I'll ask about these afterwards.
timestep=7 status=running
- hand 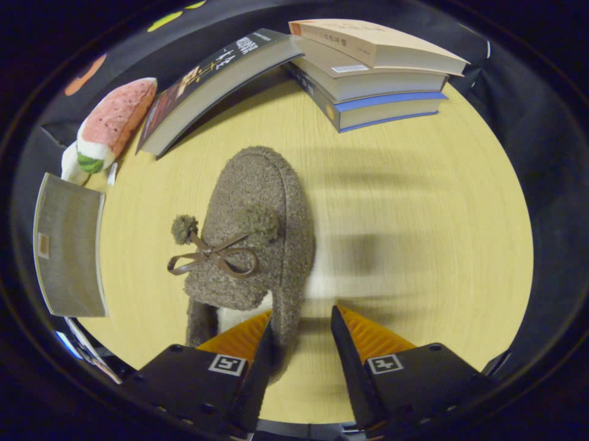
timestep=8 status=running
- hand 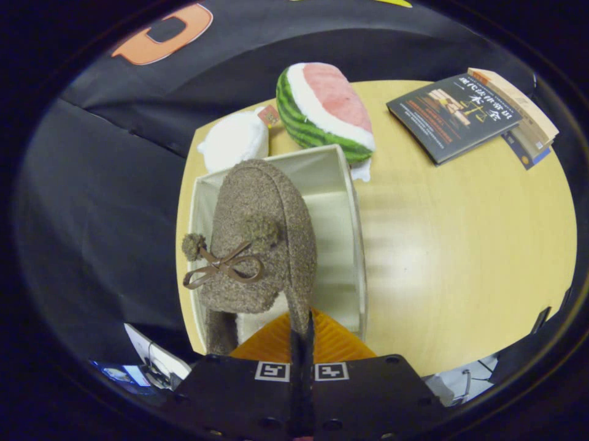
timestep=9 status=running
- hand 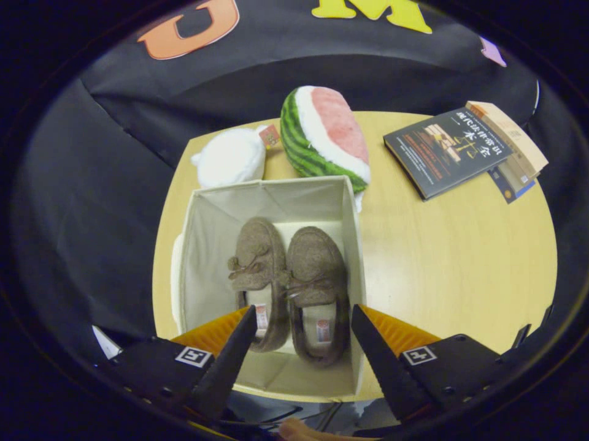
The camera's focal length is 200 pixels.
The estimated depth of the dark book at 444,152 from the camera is 11.0 in.
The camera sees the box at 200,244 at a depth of 8.9 in.
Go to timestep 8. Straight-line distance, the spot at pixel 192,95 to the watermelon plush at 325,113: 20.3 in.
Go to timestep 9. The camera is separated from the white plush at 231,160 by 12.6 in.
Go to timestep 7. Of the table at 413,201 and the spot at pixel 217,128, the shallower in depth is the table at 413,201.
